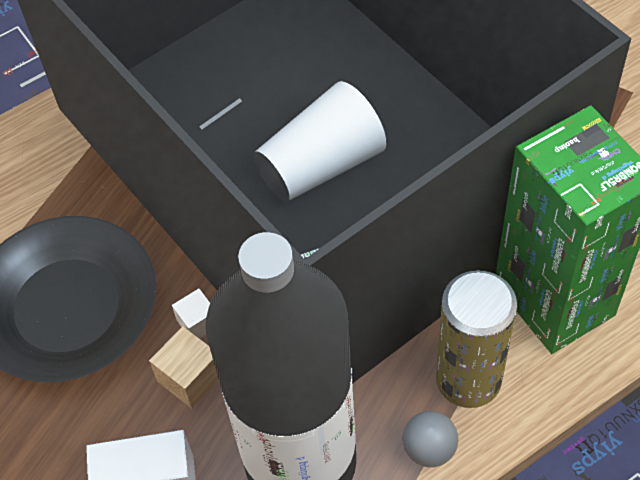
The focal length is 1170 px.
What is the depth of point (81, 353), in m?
0.97
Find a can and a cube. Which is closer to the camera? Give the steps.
Can: pixel (474, 338), depth: about 82.5 cm
Cube: pixel (185, 367), depth: about 92.0 cm
Comparison: 82.5 < 92.0
Answer: can
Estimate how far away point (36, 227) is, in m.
1.02
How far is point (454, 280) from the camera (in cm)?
84.3
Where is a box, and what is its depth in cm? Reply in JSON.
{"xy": [571, 227], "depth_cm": 80.7}
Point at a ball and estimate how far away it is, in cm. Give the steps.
Location: (430, 439)
Opposite edges: (431, 411), (431, 467)
Apparent size = 467 - 411 = 56 px
Real size: about 4.2 cm
Distance from the camera = focal length * real size / apparent size = 1170 * 4.2 / 56 = 87.8 cm
